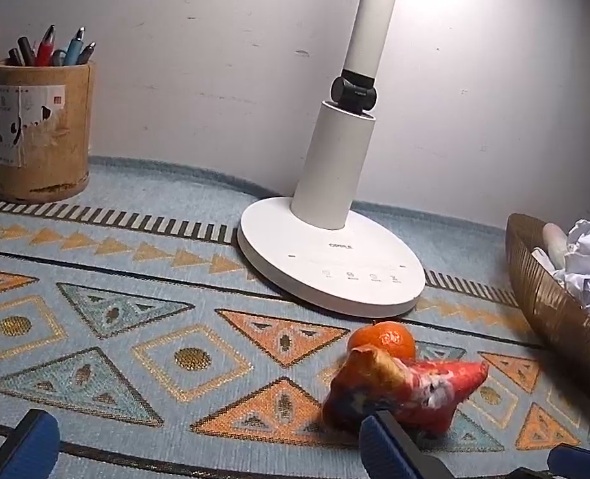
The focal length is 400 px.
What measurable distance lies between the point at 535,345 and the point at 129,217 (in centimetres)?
38.1

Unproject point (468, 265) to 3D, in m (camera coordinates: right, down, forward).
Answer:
(0.195, 0.021, 0.415)

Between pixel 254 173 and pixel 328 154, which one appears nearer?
pixel 328 154

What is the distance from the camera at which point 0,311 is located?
17.7 cm

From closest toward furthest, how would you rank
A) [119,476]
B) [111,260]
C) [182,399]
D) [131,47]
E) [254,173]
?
[119,476], [182,399], [111,260], [131,47], [254,173]

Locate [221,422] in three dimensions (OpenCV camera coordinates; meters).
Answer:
(-0.031, 0.083, 0.165)

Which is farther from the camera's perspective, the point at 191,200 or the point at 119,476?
the point at 191,200

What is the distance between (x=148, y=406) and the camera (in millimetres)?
159

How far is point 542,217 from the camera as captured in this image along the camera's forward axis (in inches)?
17.78

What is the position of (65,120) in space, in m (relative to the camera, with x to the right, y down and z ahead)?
(-0.176, -0.104, 0.273)

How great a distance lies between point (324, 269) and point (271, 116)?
0.569 ft

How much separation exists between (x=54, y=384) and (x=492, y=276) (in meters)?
0.43

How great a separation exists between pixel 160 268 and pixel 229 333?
7.2cm

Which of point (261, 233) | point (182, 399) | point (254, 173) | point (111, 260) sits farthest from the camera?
point (254, 173)

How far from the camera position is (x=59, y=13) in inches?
11.52

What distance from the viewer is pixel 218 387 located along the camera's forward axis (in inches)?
7.18

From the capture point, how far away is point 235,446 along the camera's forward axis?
0.510 ft

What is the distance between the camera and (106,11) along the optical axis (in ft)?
0.99

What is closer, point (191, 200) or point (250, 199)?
point (191, 200)

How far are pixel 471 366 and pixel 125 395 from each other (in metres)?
0.17

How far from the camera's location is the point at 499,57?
359 millimetres

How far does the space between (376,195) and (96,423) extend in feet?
1.16

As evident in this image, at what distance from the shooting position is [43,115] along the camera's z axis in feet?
0.84
